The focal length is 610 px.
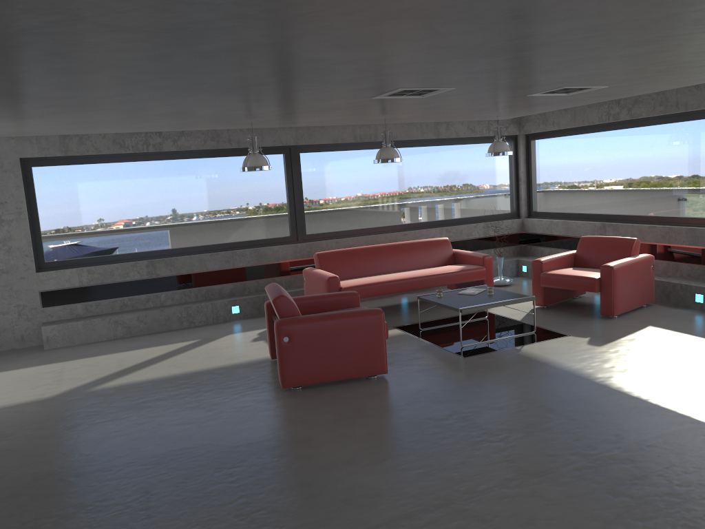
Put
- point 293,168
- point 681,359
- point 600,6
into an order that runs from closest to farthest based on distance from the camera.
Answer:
point 600,6 < point 681,359 < point 293,168

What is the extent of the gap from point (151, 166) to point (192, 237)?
3.75 ft

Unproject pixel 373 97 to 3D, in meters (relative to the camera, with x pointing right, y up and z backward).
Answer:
(0.20, 1.55, -5.67)

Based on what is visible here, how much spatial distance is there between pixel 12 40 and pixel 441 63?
2548mm

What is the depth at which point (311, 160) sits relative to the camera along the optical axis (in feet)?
31.2

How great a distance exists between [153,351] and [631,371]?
17.4 feet

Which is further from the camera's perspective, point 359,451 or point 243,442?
point 243,442

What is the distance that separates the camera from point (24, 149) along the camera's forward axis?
7.83 meters

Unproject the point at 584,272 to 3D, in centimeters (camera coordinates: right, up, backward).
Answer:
(296, -10, -778)

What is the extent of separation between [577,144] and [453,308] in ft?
15.3

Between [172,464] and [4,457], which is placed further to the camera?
[4,457]

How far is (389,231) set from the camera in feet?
33.1

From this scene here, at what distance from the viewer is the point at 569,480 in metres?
3.74

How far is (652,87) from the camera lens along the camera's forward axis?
21.1ft

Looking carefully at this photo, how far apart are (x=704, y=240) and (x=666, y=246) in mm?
572

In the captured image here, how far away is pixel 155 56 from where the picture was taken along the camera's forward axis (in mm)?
3286

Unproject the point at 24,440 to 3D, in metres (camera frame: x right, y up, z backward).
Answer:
(-2.66, -1.43, -4.95)

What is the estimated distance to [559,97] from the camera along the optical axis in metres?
6.81

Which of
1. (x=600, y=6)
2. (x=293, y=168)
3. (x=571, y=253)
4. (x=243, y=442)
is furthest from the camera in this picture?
(x=293, y=168)

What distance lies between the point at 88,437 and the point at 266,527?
2211 mm

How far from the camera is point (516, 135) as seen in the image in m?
10.9

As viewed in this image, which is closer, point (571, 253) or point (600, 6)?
point (600, 6)

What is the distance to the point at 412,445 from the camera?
4.37 meters
